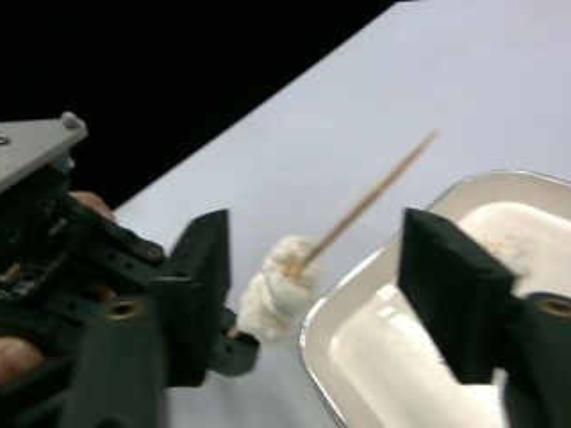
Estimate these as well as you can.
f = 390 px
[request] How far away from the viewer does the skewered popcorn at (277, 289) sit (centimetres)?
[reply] about 12.0 cm
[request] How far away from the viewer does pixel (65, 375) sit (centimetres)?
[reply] about 6.5 cm
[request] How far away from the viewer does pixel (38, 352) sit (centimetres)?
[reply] about 16.8 cm
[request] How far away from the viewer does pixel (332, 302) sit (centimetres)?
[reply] about 20.3 cm
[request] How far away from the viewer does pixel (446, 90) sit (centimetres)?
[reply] about 32.3 cm
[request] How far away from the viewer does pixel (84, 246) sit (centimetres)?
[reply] about 18.5 cm
